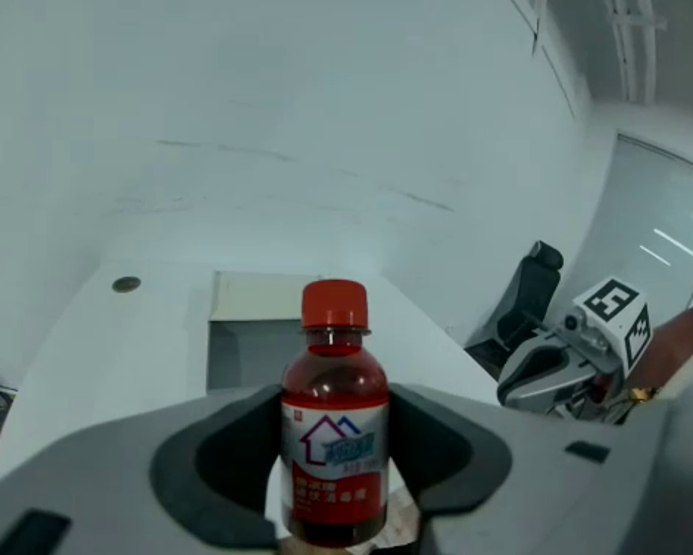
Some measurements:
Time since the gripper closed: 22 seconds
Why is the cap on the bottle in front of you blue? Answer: The cap isn't blue; it's red.
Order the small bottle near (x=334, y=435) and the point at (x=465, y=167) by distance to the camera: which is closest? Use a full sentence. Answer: From the camera's viewpoint, the closer of the small bottle near (x=334, y=435) and the point at (x=465, y=167) is the small bottle near (x=334, y=435).
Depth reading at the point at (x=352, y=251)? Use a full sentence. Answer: The distance from the camera to the point at (x=352, y=251) is 0.704 metres.
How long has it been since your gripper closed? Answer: It has been 22 seconds since my gripper closed.
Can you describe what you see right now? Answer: I see a small red-capped bottle held between my gripper's jaws, with a white table, an open box, a dark chair and another gripper-like device with printed markers beyond it.
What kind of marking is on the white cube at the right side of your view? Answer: It has black and white square marker patterns on its faces.
